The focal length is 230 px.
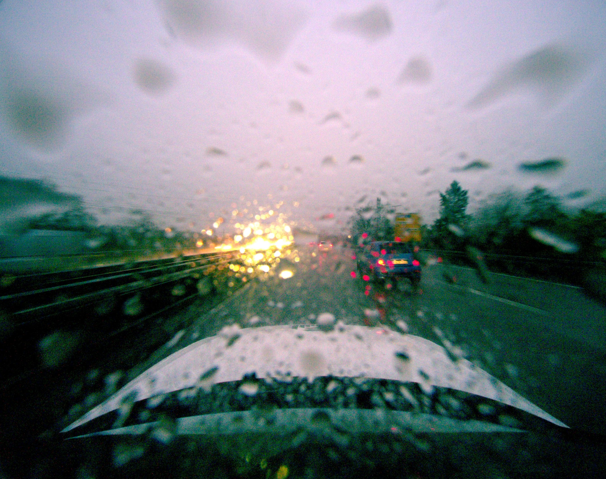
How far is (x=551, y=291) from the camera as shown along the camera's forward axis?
20.8 ft

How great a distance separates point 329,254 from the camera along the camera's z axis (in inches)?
1074

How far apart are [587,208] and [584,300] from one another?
1923 cm

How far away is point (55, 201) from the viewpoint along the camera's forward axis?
1269 inches

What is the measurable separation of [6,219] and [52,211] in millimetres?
4711

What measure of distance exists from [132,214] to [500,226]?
125 feet

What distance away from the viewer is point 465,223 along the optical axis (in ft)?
95.0

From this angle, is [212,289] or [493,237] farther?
[493,237]

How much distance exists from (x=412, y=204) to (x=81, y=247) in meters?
26.9

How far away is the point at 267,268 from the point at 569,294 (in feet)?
37.5

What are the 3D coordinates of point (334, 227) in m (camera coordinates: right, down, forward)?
(6.58, -2.45, 54.39)

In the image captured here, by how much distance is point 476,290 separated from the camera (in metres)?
6.65

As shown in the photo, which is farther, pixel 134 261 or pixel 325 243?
pixel 325 243

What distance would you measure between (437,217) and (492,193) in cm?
1059

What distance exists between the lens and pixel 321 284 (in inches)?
305

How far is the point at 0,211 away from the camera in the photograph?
90.1ft

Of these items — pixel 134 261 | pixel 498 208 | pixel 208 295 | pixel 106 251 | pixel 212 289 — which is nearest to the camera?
pixel 134 261

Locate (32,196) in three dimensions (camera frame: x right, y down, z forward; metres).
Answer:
(-36.68, -5.50, 30.25)

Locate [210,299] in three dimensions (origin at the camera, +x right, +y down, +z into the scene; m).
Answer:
(-2.64, 1.64, 6.16)

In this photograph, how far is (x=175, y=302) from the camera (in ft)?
17.5

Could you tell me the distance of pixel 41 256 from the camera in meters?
6.08

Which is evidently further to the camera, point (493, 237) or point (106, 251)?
point (493, 237)

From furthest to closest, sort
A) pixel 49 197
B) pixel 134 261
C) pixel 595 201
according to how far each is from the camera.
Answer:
pixel 49 197 → pixel 595 201 → pixel 134 261
